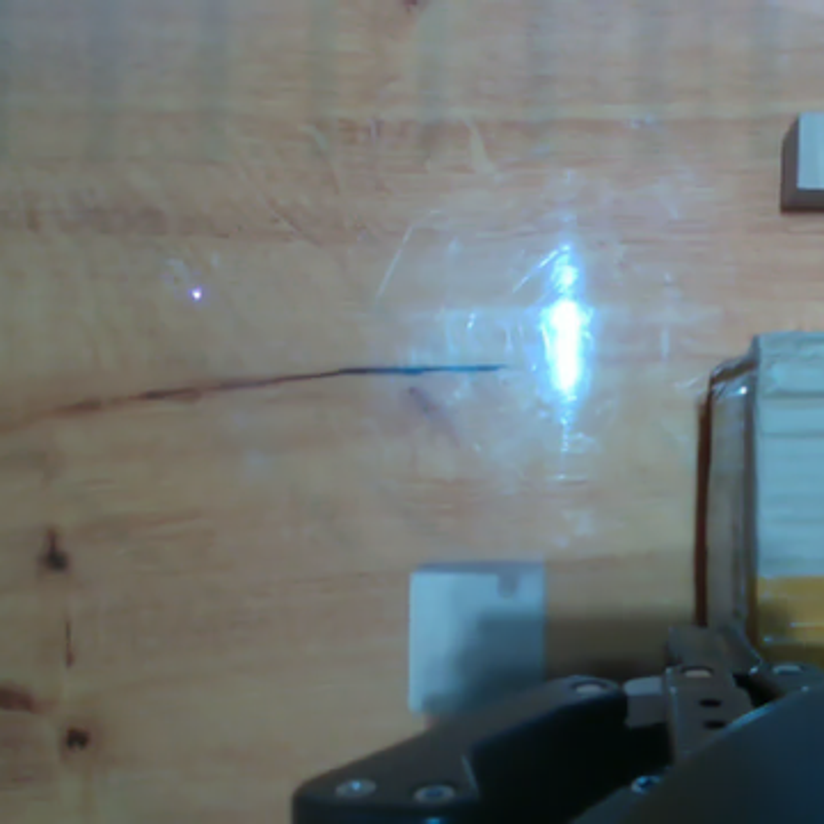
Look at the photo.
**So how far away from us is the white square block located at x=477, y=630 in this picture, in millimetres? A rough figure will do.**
420 mm.

